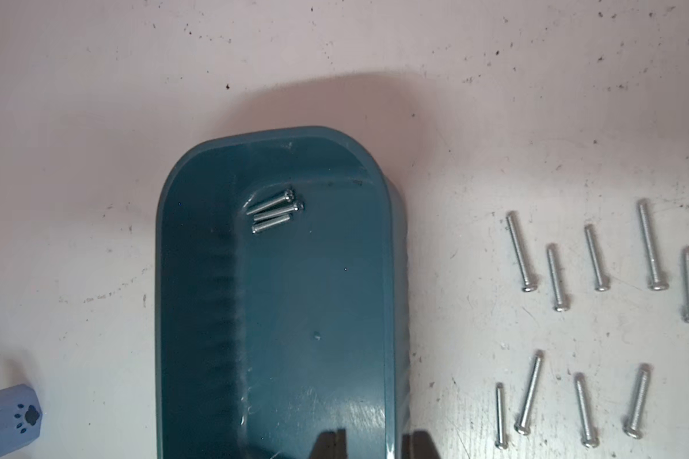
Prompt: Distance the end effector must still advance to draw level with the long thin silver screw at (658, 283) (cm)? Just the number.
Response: 10.9

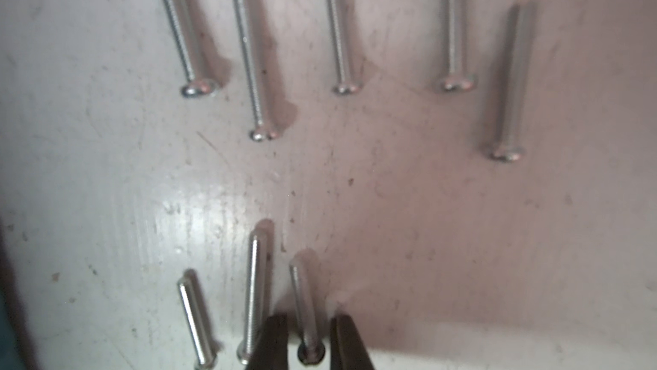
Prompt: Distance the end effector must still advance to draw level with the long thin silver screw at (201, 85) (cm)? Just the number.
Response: 1.2

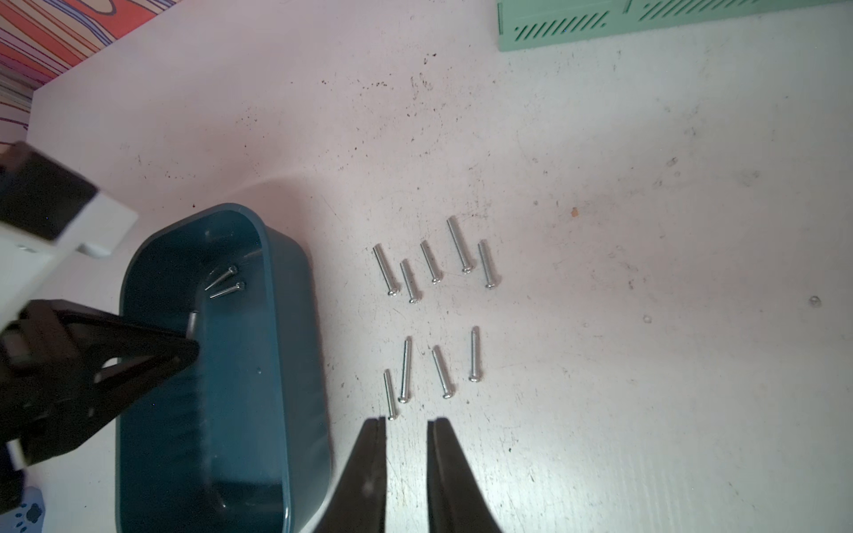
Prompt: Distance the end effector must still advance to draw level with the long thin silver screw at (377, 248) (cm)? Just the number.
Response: 17.1

